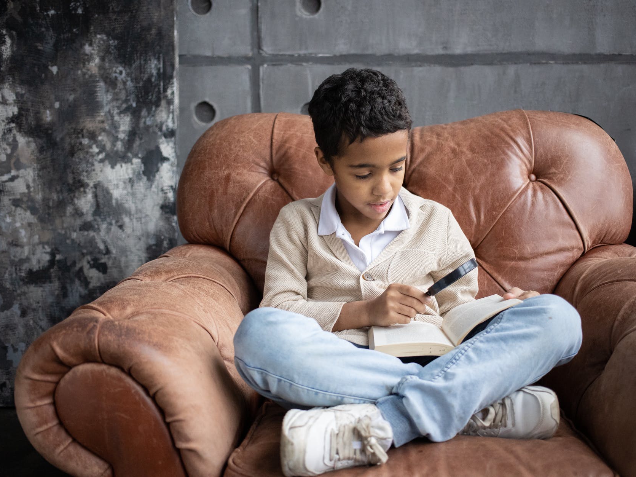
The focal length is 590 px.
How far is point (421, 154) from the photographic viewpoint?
168 cm

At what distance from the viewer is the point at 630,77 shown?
2.13m

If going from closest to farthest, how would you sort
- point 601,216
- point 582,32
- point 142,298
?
point 142,298, point 601,216, point 582,32

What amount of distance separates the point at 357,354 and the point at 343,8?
1.52 meters

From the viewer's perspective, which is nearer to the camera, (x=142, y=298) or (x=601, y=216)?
(x=142, y=298)

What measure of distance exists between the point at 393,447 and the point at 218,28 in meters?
1.74

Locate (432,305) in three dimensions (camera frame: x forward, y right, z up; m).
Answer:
(1.40, 0.28, -0.16)

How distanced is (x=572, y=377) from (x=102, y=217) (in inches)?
65.1

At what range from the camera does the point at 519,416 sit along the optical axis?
105 centimetres

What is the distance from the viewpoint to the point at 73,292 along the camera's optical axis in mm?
2175

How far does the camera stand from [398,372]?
1078 millimetres

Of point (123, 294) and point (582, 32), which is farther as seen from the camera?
point (582, 32)

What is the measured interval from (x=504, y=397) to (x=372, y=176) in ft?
1.78

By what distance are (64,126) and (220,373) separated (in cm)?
137

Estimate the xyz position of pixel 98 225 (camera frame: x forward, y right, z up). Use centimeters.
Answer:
(216, -80, 5)

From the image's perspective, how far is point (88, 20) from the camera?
6.81 feet

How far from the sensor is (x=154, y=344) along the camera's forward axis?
3.35 feet

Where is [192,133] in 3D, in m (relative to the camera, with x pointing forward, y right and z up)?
(2.30, -0.49, 0.41)

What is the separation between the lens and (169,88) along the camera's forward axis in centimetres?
210

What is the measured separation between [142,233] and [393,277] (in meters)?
1.14

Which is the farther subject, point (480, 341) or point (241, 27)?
point (241, 27)

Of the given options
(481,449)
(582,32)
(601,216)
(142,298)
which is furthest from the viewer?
(582,32)

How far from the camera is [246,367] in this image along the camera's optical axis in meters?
1.09
